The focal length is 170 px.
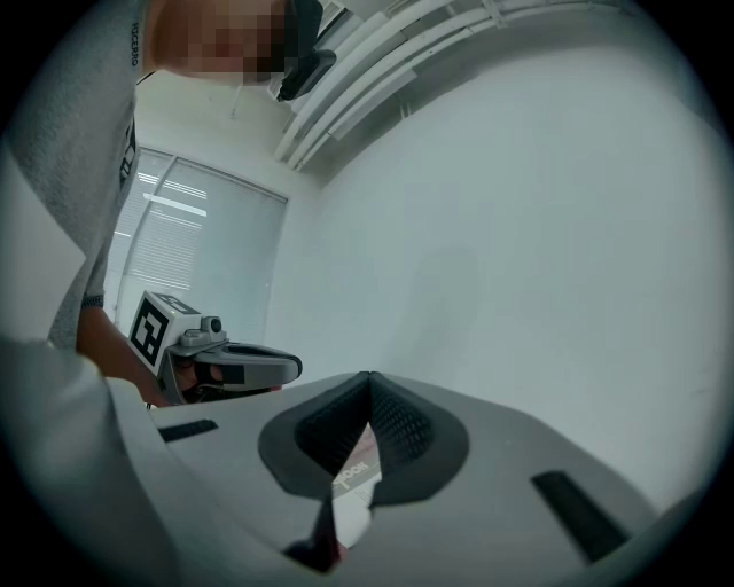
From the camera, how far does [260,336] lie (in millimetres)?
1141

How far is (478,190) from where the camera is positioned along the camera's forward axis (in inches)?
21.37

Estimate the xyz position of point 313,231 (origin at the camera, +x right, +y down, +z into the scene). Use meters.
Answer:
(-0.493, -0.540, 1.510)

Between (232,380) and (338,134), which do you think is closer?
(232,380)

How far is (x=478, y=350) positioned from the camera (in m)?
0.47

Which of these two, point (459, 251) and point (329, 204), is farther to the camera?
point (329, 204)

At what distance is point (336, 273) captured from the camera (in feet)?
3.58

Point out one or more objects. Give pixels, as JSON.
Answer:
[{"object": "notebook", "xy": [353, 470]}]

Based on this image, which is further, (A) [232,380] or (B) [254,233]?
(B) [254,233]

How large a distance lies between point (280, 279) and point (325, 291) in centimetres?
44.5

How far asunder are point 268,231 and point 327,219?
49.6 cm

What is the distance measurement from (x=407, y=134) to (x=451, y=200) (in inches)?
26.95

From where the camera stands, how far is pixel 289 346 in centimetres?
126.0

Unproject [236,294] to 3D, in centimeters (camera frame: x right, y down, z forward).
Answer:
(-92.8, 3.0, 106.4)

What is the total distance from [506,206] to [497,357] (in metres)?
0.49

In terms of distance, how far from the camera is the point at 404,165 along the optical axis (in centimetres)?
85.4

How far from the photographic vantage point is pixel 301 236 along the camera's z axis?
1.46 meters

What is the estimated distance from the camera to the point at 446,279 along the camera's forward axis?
59.2 cm
